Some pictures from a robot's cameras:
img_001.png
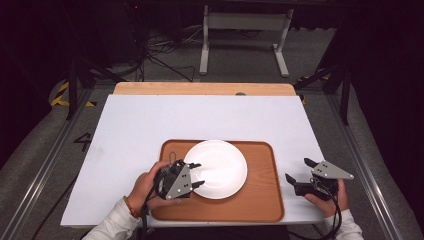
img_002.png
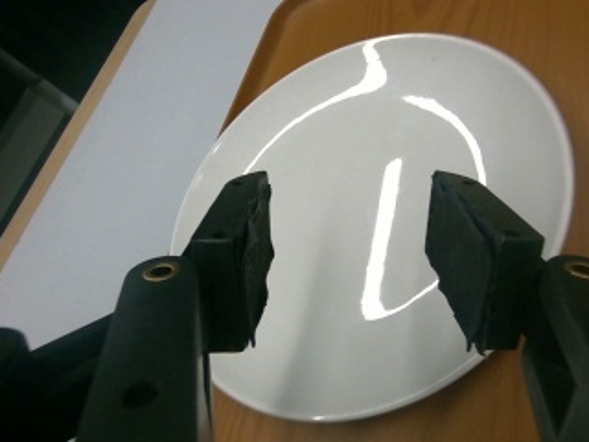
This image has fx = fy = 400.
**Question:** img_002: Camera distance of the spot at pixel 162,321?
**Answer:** Roughly 66 mm.

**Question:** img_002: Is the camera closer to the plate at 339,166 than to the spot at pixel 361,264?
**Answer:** No.

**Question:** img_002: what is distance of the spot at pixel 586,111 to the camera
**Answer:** Roughly 167 mm.

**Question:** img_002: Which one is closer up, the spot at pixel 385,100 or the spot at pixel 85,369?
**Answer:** The spot at pixel 85,369.

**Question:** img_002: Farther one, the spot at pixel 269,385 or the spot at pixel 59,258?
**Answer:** The spot at pixel 59,258.

